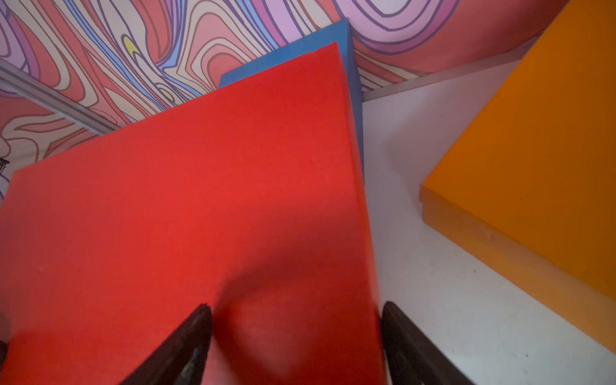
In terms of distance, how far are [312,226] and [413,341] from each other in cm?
5.0

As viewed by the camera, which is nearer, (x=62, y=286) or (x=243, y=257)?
(x=243, y=257)

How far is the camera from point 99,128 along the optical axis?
1.992 feet

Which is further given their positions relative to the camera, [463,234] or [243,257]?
[463,234]

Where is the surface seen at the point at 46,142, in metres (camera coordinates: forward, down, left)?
(0.531, -0.115, 0.623)

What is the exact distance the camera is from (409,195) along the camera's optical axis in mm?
305

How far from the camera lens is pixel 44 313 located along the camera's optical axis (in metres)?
0.145

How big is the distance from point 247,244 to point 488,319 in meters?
0.274

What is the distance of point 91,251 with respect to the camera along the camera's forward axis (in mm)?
145

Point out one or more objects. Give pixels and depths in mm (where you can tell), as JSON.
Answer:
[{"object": "blue shoebox", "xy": [353, 82]}, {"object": "orange shoebox", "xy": [533, 149], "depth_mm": 168}]

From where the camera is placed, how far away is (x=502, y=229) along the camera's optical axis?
159mm

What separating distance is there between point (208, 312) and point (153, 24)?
17.95 inches

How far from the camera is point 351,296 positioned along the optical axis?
0.262ft

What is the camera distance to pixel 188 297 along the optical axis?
0.347 feet

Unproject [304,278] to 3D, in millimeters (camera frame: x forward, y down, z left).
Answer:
(87, 33, -2)

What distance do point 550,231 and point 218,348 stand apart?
0.217 m

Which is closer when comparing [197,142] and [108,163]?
[197,142]

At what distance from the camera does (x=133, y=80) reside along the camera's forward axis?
0.466 metres
